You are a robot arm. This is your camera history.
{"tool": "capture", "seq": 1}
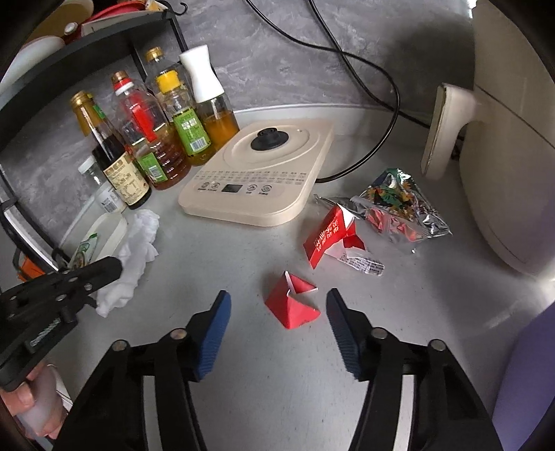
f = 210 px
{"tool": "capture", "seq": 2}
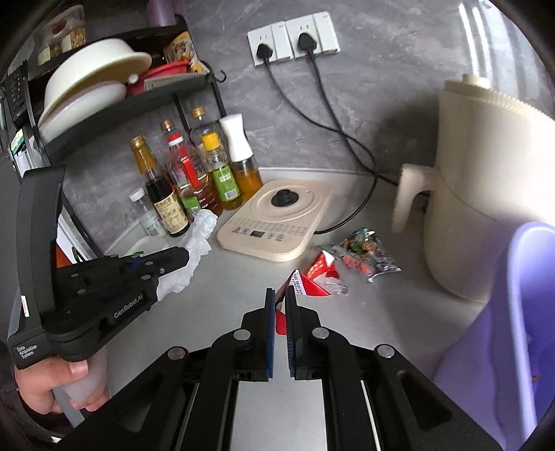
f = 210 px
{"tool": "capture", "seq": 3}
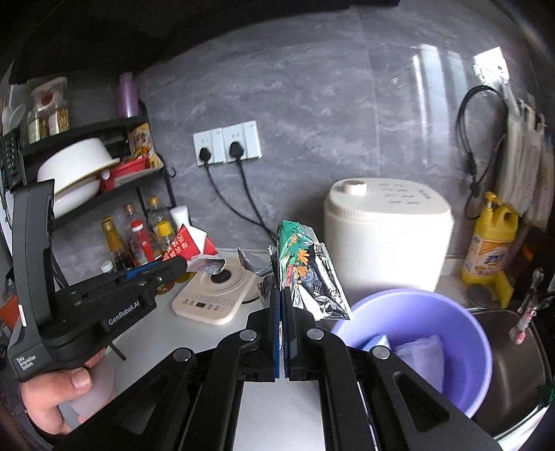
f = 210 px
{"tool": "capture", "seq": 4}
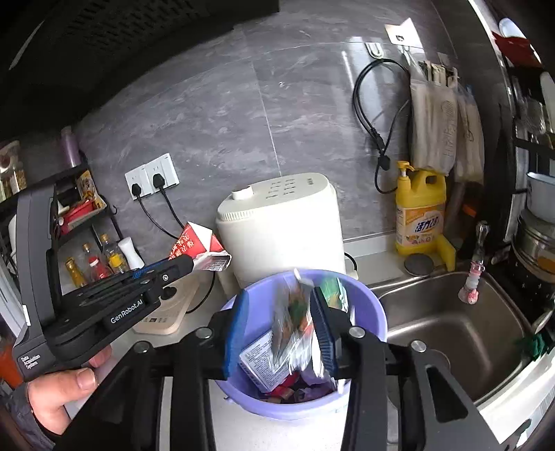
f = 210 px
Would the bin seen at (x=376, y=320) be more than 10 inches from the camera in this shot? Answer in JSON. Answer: {"value": false}
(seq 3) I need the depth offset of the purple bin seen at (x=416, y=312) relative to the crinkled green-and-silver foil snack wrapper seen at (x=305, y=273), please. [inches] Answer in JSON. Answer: {"value_in": 3.6}
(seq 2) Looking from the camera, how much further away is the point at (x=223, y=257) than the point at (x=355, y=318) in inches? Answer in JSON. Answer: {"value_in": 5.4}
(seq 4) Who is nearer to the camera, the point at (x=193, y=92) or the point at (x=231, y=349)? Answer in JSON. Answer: {"value": "point at (x=231, y=349)"}
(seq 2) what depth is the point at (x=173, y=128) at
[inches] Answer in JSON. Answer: {"value_in": 17.0}
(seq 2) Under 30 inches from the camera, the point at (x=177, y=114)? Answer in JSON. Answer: {"value": true}
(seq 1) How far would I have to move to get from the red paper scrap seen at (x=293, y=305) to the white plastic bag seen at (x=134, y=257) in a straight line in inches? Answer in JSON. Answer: {"value_in": 5.6}
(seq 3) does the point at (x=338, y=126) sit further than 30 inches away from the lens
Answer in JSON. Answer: {"value": false}
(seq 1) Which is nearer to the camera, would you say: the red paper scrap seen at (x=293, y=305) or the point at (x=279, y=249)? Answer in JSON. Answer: {"value": "red paper scrap seen at (x=293, y=305)"}
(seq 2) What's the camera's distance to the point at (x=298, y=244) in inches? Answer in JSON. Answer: {"value_in": 12.6}
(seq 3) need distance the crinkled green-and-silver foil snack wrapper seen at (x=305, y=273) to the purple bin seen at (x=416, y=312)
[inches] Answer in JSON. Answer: {"value_in": 8.0}
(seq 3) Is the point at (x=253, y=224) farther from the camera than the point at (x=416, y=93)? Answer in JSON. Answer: {"value": true}
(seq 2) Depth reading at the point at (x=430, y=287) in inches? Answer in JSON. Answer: {"value_in": 9.2}
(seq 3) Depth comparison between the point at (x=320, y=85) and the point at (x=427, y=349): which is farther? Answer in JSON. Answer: {"value": "point at (x=320, y=85)"}
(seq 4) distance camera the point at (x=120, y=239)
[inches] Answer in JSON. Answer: {"value_in": 22.4}
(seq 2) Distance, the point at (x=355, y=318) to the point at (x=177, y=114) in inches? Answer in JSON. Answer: {"value_in": 25.4}
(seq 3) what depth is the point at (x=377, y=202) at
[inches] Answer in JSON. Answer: {"value_in": 10.4}
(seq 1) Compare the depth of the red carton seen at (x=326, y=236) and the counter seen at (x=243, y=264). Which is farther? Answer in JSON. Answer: {"value": "counter"}
